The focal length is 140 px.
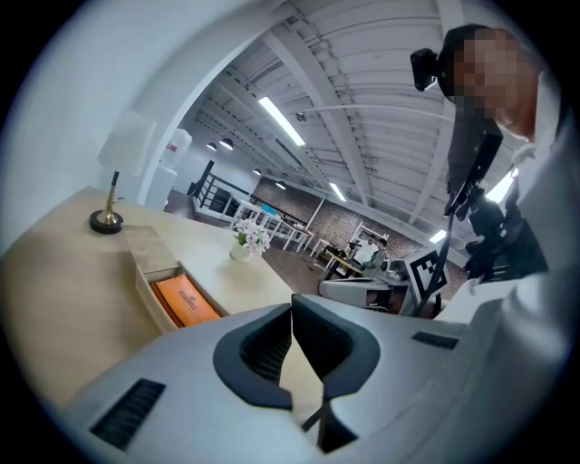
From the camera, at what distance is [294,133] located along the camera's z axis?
2107 millimetres

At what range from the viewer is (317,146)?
124.95 inches

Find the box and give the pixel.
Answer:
(149,256)

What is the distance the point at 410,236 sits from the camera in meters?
3.773

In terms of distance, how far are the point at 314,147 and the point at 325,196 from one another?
1951 mm

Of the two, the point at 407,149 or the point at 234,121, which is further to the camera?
the point at 234,121

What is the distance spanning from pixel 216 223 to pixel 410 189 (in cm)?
472.8

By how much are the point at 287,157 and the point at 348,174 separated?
80.77 inches

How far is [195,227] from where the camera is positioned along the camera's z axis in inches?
26.02

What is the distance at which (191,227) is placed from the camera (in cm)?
64.5

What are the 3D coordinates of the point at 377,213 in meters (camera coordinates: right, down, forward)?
(3.012, -0.610, 4.321)

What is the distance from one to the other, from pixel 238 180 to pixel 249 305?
5.144m

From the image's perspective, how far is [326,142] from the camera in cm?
282.8

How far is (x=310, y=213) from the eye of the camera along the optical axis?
4837mm

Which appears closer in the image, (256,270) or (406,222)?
(256,270)

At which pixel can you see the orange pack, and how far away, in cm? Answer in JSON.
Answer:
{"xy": [186, 301], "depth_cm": 21.1}

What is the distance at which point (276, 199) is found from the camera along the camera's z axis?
502.9 cm

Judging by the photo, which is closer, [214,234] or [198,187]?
[214,234]

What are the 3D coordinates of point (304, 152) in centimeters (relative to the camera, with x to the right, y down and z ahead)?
(36.5, -228.0, 366.0)
